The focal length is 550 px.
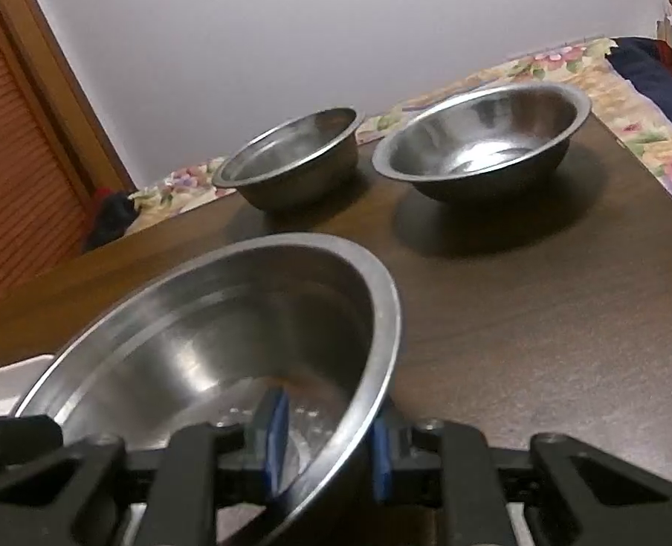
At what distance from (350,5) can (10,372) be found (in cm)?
204.6

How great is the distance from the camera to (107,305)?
0.417m

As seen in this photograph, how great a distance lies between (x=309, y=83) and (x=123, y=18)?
89.3 centimetres

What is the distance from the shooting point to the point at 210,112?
2317mm

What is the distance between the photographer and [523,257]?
0.253 meters

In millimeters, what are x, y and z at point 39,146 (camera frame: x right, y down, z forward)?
(-824, -352, 1348)

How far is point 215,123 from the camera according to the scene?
234.1 cm

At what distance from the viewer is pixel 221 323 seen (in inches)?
8.79

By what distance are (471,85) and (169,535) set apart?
1.455 metres

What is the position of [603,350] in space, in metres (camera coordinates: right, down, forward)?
(0.100, 0.029, 0.187)

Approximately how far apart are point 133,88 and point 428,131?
2.289 m

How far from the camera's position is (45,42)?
2.087 meters

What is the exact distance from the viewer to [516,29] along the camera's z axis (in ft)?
6.411

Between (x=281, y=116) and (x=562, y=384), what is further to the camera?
(x=281, y=116)

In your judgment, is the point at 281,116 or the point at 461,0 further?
the point at 281,116

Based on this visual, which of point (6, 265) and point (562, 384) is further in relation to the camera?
point (6, 265)

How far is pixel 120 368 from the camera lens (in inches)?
8.57

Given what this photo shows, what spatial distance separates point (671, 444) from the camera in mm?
144

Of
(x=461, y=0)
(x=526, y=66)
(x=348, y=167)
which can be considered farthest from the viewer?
(x=461, y=0)

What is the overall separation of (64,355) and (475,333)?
0.565ft

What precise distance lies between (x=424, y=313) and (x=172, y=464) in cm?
17.6

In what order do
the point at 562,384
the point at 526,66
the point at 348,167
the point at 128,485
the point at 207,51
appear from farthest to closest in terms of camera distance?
the point at 207,51
the point at 526,66
the point at 348,167
the point at 562,384
the point at 128,485

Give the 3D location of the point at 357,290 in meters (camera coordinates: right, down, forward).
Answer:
(0.007, 0.005, 0.175)
